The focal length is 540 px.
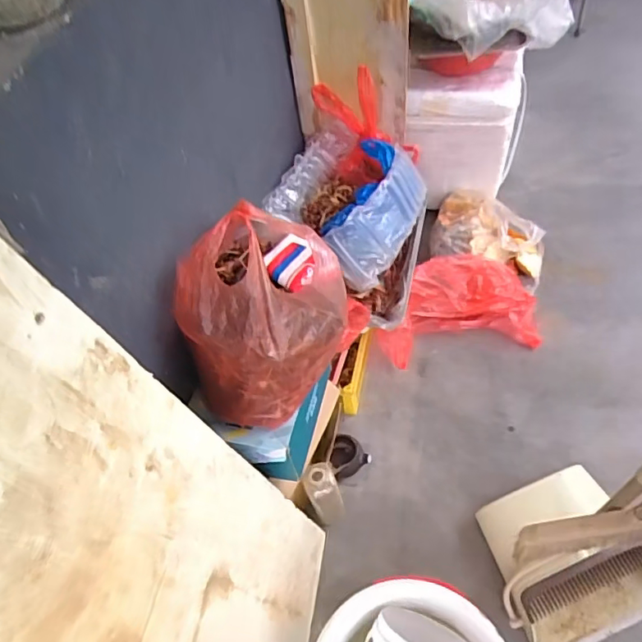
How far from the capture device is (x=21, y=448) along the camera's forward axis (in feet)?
1.33

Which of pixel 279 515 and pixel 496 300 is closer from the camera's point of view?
pixel 279 515

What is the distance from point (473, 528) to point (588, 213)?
0.88 m

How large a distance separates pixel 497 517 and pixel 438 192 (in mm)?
790

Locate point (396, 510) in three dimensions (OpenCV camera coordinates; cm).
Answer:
(14.2, 35.8, 101.6)

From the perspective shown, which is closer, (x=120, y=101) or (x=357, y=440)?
(x=120, y=101)

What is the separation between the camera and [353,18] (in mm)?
922

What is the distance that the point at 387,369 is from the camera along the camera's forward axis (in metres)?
1.19

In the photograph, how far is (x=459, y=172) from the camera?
132.1cm

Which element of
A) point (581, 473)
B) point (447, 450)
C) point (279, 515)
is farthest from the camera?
point (447, 450)

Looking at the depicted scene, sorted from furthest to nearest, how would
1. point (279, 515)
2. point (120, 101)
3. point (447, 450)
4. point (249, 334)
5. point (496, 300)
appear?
1. point (496, 300)
2. point (447, 450)
3. point (279, 515)
4. point (249, 334)
5. point (120, 101)

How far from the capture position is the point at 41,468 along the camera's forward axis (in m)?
0.42

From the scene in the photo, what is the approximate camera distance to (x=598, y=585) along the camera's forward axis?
877mm

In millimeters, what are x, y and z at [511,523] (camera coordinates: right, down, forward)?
(339, 361, 958)

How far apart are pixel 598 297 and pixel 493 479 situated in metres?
0.52

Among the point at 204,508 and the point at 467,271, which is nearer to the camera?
the point at 204,508

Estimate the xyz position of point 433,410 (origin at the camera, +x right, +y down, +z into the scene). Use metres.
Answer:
(0.237, 0.188, 1.135)

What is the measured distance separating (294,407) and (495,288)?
0.65 m

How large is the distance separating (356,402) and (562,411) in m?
0.43

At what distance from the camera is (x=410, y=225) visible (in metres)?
1.07

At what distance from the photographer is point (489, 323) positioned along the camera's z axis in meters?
1.21

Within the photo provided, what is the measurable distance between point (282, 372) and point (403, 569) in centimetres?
49.5

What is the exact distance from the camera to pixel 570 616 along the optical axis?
2.902ft
